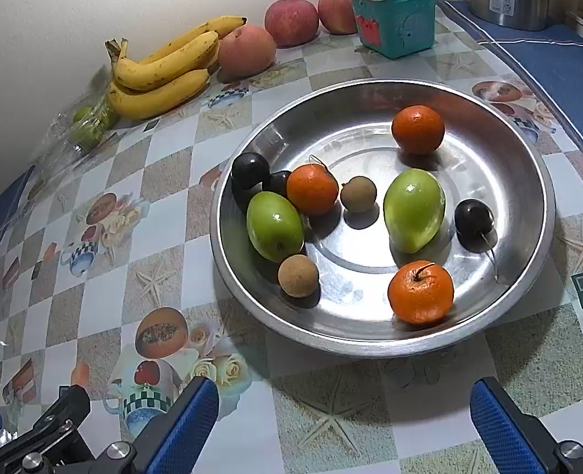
Prompt: How far away does the spot at pixel x=325, y=252 sit from the point where this was shot in centimetres?
Response: 23.0 cm

Prompt: What distance separates the spot at pixel x=250, y=376 from the camera in centimetres?
Response: 19.9 cm

Prompt: How far is the spot at pixel x=88, y=439 from me, looking through this camera in centimetres?
Response: 20.9 cm

Prompt: What's the camera depth reading for the spot at pixel x=339, y=417 in centimetres?
Response: 16.9 cm

Prompt: How do the spot at pixel x=232, y=165 and the spot at pixel x=418, y=351 compare, which is closer to the camera?
Response: the spot at pixel x=418, y=351

Prompt: What is the distance between the spot at pixel x=250, y=376 and the spot at pixel x=232, y=165, measured point to point in centimetres?
Response: 15.3 cm

Prompt: How far into the scene is the spot at pixel x=507, y=76, counting from the camera in centimetres?
Response: 27.8 cm

